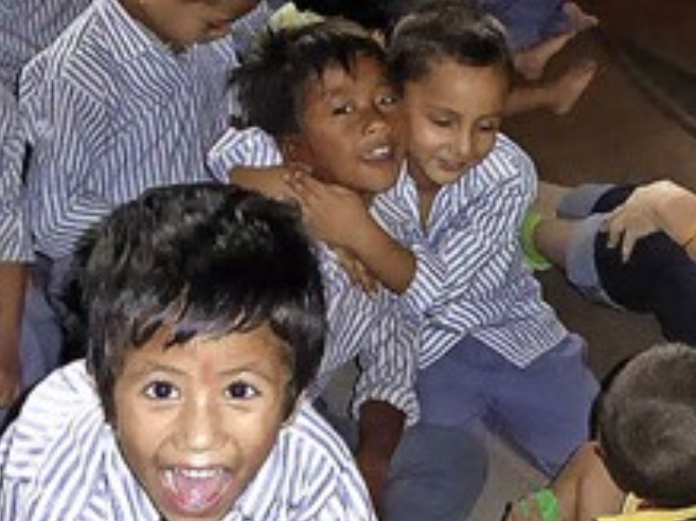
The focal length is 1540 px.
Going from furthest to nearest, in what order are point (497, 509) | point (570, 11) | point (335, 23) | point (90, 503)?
point (570, 11), point (497, 509), point (335, 23), point (90, 503)

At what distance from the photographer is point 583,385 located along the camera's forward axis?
2725 mm

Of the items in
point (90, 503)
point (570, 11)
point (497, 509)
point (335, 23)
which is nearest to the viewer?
point (90, 503)

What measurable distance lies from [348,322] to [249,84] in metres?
0.40

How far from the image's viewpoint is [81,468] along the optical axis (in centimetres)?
142

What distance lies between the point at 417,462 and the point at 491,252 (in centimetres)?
38

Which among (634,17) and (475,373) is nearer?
(475,373)

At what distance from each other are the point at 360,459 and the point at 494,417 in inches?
12.2

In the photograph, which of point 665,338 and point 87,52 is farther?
point 665,338

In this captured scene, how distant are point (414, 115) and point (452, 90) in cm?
8

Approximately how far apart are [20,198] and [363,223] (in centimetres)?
67

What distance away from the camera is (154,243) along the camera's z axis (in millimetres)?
1354

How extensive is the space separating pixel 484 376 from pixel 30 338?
790 mm

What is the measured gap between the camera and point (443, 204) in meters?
2.54

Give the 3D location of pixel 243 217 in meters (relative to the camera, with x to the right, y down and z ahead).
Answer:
(-0.09, -0.04, 1.39)

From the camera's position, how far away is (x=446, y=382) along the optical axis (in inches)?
105

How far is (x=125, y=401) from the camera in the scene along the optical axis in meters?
1.35

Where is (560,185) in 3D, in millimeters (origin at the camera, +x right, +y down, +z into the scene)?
(532, -187, 3842)

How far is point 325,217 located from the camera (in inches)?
89.6

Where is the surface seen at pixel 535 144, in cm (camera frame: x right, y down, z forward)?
(49, -30, 401)

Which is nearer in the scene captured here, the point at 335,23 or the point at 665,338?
the point at 335,23

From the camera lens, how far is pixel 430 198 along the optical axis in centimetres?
252

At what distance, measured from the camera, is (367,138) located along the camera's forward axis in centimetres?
224
